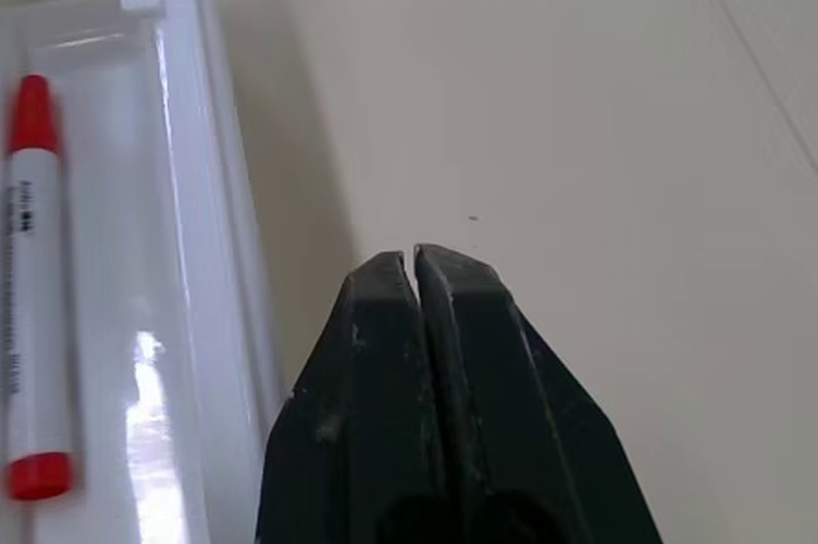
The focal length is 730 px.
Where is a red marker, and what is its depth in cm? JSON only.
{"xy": [39, 438], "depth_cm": 16.9}
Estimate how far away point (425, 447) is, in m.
0.062
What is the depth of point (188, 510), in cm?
16.8
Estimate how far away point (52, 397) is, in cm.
17.5
